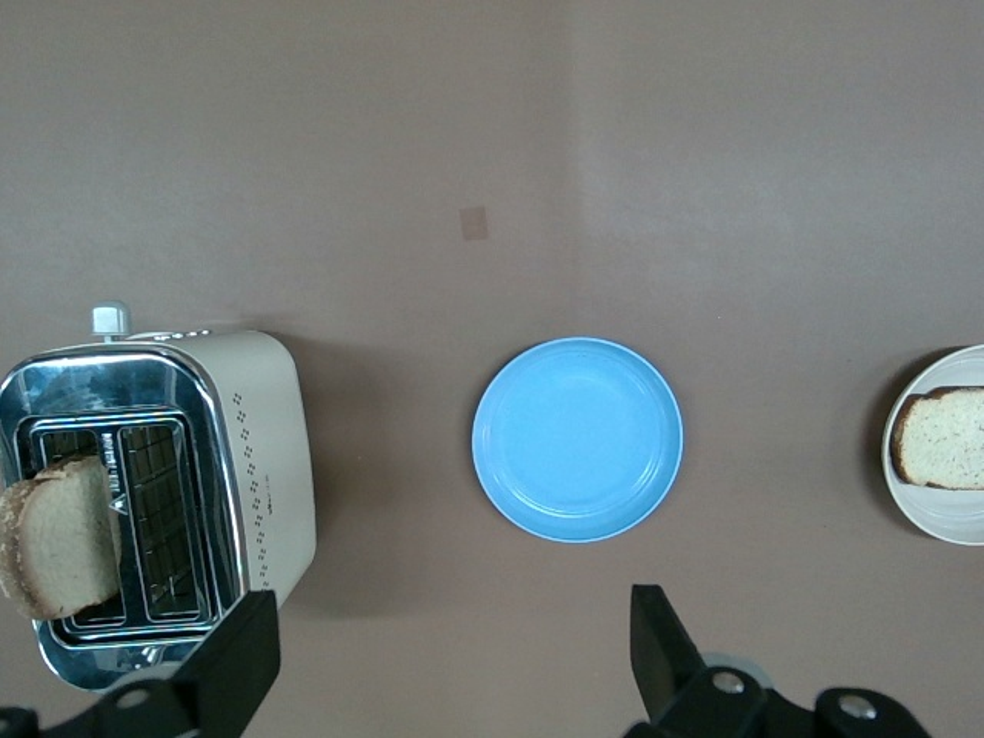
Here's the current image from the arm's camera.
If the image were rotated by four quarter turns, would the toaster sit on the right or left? left
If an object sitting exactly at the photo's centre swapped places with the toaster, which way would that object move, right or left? left
